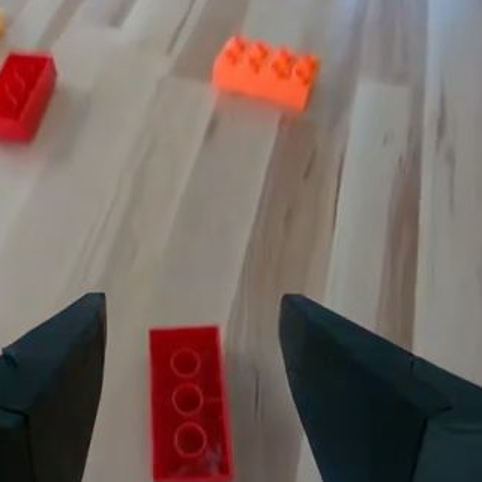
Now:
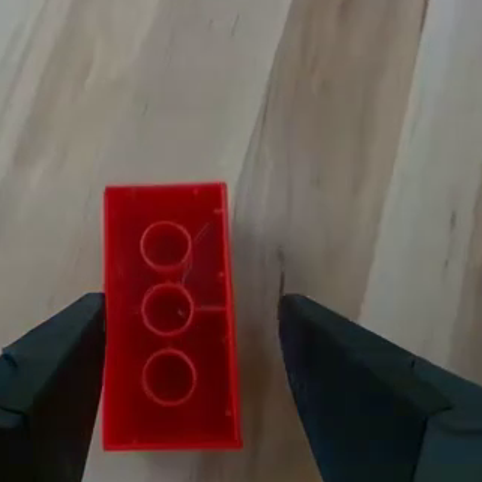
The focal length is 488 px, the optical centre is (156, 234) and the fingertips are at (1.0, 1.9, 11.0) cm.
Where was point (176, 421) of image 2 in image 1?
[194, 465]
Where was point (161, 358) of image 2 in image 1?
[185, 428]
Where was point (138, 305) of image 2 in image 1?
[170, 397]
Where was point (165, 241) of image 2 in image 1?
[185, 360]
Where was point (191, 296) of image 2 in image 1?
[201, 392]
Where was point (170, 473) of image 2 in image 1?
out of view
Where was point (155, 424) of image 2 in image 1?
[181, 467]
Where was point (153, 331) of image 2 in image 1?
[179, 412]
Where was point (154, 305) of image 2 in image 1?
[179, 397]
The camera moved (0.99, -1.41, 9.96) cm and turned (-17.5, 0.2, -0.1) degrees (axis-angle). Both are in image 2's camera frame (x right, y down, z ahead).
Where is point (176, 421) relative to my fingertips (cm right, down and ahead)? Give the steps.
Match in image 1: (194, 465)
Lens distortion: small
Corrected for the turn = (194, 465) rotated by (17.5, -0.2, 0.1) degrees = (189, 301)
Disparity in y = 301 - 421 = -120 px
Pixels from centre = 301 - 234 = 67 px
Depth = (focal length * move down - pixels from centre * move ahead) / disparity = (488 * (-1.41) - 67 * 9.96) / (-120) = (-688.08 - 667.32) / (-120) = -1355.4 / (-120) = 11.3 cm
Right of the camera = (x - centre x) * depth / focal length = (176 - 156) * 11.3 / 488 = 0.5 cm
Down from the camera = (y - centre y) * depth / focal length = (421 - 234) * 11.3 / 488 = 4.3 cm
From the fingertips = (right, down, depth) - fingertips = (0.5, 4.3, 11.3) - (1.0, 1.9, 11.0) = (-0.5, 2.4, 0.3) cm
Between the fingers? no
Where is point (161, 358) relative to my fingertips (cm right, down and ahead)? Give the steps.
Match in image 1: (185, 428)
Lens distortion: small
Corrected for the turn = (185, 428) rotated by (17.5, -0.2, 0.1) degrees = (181, 270)
Disparity in y = 270 - 358 = -88 px
Pixels from centre = 270 - 234 = 36 px
Depth = (focal length * move down - pixels from centre * move ahead) / disparity = (488 * (-1.41) - 36 * 9.96) / (-88) = (-688.08 - 358.56) / (-88) = -1046.64 / (-88) = 11.9 cm
Right of the camera = (x - centre x) * depth / focal length = (161 - 156) * 11.9 / 488 = 0.1 cm
Down from the camera = (y - centre y) * depth / focal length = (358 - 234) * 11.9 / 488 = 3.0 cm
From the fingertips = (right, down, depth) - fingertips = (0.1, 3.0, 11.9) - (1.0, 1.9, 11.0) = (-0.9, 1.1, 0.9) cm
Between the fingers? maybe
